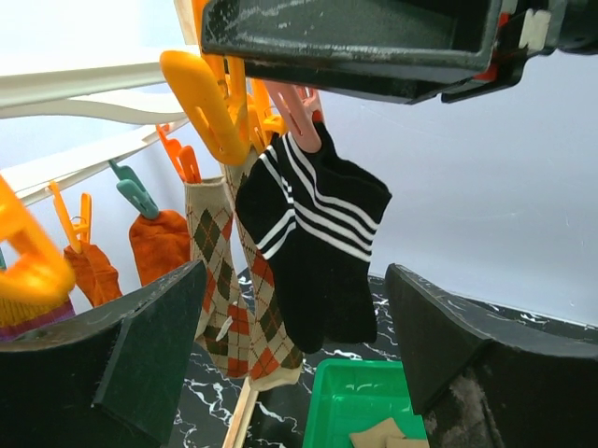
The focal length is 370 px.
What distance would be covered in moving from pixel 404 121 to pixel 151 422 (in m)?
0.622

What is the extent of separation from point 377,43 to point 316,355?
22.25 inches

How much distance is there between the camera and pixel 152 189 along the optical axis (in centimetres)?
64.5

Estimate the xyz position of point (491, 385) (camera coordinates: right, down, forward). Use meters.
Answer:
(0.038, 0.031, 0.071)

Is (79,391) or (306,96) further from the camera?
(306,96)

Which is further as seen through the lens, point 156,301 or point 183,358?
point 183,358

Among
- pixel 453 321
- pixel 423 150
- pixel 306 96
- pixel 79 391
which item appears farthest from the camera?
pixel 423 150

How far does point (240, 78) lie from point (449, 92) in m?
0.082

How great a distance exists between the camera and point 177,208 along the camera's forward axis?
69.3cm

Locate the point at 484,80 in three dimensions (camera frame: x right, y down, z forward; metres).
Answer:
(0.058, -0.046, 0.113)

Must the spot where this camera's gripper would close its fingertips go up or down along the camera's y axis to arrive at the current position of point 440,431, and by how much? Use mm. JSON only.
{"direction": "down", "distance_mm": 35}

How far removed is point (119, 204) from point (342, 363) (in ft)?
1.433

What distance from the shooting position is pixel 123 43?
59.5 cm

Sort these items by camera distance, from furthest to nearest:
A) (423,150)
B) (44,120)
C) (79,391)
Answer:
(423,150), (44,120), (79,391)

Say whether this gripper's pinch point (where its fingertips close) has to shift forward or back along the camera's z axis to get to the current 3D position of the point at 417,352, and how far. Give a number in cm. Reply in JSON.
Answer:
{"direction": "back", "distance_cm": 3.6}

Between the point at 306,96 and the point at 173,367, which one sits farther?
the point at 306,96

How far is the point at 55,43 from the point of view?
525 mm

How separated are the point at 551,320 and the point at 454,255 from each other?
18.2cm

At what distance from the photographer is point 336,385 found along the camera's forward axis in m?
0.518

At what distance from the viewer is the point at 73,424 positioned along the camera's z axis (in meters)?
0.066

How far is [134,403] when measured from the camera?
0.284ft

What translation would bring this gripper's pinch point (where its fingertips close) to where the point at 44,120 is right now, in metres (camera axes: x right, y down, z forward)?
(-0.345, -0.164, 0.339)

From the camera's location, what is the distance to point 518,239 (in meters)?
0.609

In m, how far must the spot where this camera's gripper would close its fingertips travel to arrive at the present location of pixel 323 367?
0.398

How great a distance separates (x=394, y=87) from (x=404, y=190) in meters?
0.567

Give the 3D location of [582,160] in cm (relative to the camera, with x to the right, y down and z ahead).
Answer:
(40.3, -9.6, 51.4)

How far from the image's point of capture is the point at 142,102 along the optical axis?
0.837 feet
